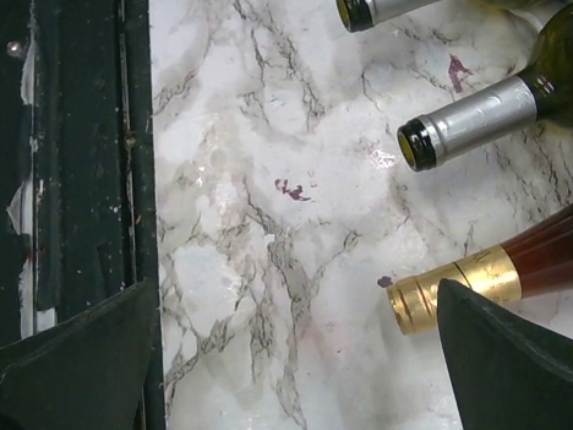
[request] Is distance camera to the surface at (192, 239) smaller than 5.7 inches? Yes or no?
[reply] No.
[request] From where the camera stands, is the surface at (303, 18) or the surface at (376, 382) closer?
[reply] The surface at (376, 382).
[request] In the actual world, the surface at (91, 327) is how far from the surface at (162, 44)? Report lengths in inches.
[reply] Roughly 11.5 inches.
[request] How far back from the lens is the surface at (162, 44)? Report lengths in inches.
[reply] Roughly 14.0 inches.
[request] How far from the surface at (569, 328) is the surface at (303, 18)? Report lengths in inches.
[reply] Roughly 10.4 inches.
